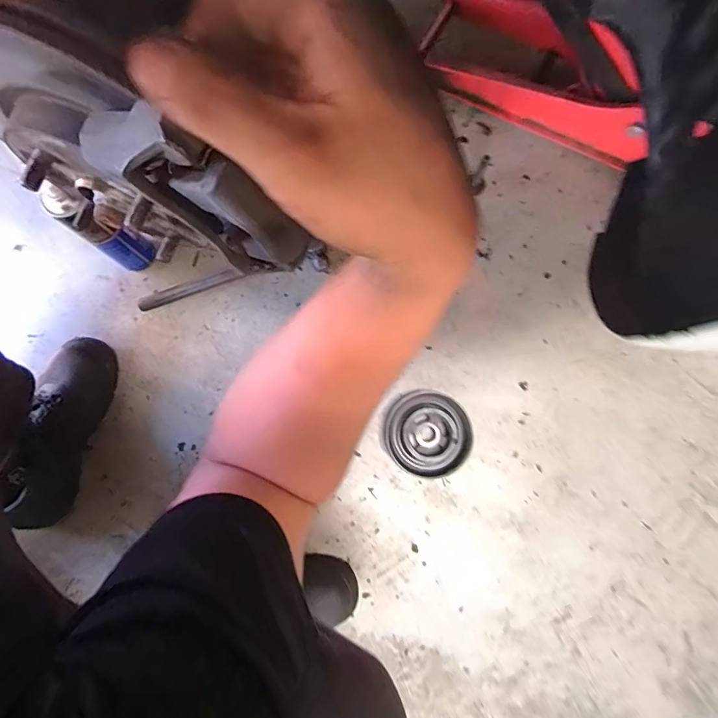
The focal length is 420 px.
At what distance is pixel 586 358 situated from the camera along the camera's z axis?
712 mm

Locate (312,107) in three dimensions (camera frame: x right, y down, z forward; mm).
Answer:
(-15, -81, 135)

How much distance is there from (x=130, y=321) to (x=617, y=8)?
0.768 metres

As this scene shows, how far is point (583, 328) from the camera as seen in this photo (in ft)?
2.375

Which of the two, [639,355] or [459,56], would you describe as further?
[459,56]

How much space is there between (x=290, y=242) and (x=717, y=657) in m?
0.848

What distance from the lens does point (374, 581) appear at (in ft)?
2.159

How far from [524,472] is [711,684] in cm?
38.3

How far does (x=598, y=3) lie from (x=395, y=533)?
664 millimetres

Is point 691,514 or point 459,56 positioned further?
point 459,56

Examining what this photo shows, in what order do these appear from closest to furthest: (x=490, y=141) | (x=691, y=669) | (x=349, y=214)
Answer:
(x=349, y=214) < (x=691, y=669) < (x=490, y=141)

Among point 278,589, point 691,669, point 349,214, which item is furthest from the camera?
point 691,669

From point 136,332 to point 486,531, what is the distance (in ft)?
2.257

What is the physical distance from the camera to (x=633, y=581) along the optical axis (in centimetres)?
65.0

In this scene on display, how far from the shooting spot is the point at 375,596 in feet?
2.160

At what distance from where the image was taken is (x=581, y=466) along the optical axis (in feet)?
2.204

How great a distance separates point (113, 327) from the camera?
746 millimetres

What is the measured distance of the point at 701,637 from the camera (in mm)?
625

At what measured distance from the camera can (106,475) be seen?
2.321 feet

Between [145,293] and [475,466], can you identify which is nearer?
[475,466]

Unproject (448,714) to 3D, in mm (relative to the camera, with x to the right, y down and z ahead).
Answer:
(137, 541, 635)

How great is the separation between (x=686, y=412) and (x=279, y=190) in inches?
31.25

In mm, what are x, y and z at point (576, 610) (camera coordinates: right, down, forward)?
(328, 381, 631)
